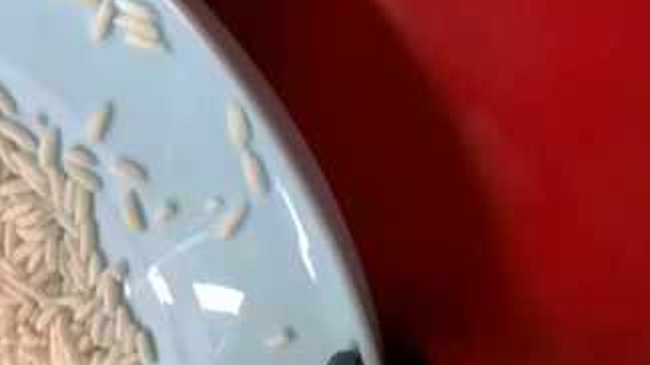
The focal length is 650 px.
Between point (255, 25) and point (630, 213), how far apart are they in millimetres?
56

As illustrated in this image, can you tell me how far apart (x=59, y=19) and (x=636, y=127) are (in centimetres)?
8.1

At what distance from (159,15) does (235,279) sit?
40 millimetres

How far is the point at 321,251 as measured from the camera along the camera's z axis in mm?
93

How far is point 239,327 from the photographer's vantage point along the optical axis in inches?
4.01

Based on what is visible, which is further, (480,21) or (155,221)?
(155,221)

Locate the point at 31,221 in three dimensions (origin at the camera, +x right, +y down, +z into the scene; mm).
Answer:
(-46, 6, 108)

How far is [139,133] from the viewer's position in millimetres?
98

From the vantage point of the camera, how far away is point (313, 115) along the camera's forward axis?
9.2 cm

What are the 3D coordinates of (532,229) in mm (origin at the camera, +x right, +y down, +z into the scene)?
(29, 6, 87)

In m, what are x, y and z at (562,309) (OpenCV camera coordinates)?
(0.034, 0.018, 0.090)

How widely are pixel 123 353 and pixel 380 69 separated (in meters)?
0.064

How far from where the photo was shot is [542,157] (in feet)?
0.273

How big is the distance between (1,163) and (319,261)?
0.179 ft

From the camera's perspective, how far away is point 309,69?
0.296 feet

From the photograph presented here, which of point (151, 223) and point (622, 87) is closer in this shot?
point (622, 87)

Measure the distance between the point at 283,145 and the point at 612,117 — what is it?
0.142 feet

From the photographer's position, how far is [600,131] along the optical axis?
3.12 inches

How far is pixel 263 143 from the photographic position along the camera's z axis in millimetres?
90

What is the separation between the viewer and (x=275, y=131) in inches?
3.52
